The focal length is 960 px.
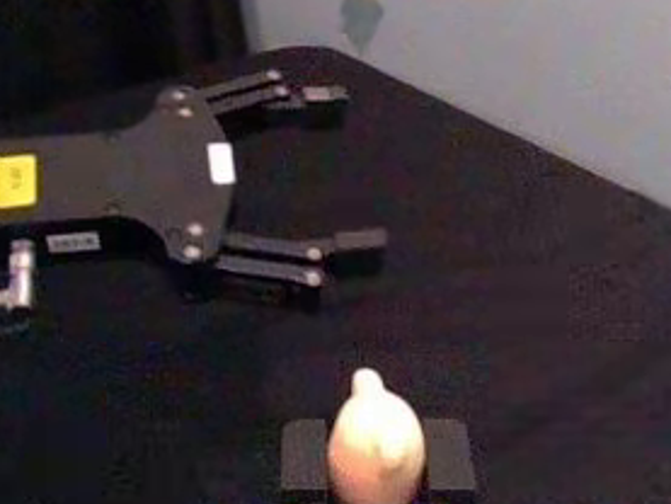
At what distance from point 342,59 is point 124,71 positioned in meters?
0.30

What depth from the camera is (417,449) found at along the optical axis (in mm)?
151

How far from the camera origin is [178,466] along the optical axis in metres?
0.41

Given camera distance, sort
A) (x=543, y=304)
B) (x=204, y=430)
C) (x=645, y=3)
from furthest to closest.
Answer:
(x=645, y=3), (x=543, y=304), (x=204, y=430)

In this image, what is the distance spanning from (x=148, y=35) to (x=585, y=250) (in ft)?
2.03

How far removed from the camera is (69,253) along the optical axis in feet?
1.13

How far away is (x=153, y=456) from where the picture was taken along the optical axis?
41.7cm

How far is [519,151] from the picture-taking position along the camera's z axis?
64.0cm

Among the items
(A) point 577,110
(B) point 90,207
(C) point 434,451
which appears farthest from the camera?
(A) point 577,110

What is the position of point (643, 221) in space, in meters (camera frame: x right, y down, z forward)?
(0.175, -0.018, 0.546)

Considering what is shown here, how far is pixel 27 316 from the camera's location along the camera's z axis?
0.33 m

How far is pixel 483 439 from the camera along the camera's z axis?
41.1 cm

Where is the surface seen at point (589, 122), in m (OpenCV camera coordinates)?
(0.162, -0.083, 0.603)

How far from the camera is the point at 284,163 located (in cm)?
66.1

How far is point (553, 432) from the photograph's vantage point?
1.346 ft

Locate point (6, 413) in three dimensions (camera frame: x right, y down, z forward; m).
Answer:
(-0.151, 0.073, 0.446)

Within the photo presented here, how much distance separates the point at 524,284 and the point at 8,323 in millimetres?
272

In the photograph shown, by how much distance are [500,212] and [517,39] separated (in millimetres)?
135

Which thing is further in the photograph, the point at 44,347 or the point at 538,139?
the point at 538,139

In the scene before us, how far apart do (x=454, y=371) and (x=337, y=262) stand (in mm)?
137

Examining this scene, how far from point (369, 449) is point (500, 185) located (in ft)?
1.54

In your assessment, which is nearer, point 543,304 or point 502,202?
point 543,304

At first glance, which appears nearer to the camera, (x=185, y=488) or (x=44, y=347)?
(x=185, y=488)
